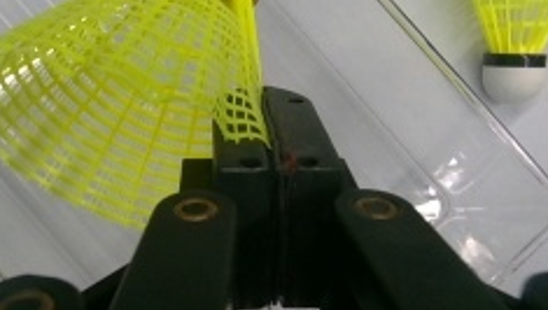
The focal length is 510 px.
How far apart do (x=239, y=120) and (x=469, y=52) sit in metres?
0.198

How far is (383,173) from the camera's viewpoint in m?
0.248

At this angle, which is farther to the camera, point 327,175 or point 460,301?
point 327,175

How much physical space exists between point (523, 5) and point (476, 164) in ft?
0.247

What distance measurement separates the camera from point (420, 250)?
0.220ft

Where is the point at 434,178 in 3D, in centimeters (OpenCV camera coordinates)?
(7.7, 1.1, 25.3)

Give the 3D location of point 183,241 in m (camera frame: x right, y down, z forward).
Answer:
(-0.013, 0.012, 0.068)

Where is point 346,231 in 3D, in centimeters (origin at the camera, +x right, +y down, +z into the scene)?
(1.0, 1.1, 7.3)

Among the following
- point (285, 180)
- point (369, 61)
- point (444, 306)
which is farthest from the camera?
point (369, 61)

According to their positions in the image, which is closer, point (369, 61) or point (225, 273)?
point (225, 273)

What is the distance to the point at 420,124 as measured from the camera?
25.4 cm

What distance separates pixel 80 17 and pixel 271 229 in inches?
2.32

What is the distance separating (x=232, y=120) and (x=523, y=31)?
0.187m

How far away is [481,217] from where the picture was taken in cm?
25.6

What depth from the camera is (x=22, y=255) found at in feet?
0.709

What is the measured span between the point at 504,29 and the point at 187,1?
181 millimetres

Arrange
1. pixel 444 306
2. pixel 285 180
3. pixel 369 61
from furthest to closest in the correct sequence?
pixel 369 61, pixel 285 180, pixel 444 306

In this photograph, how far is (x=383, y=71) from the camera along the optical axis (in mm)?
253

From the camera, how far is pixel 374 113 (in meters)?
0.250

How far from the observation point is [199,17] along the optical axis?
0.104 metres

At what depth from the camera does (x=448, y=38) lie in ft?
0.852

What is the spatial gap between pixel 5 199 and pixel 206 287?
0.193 m

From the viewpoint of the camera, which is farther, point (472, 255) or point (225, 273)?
point (472, 255)
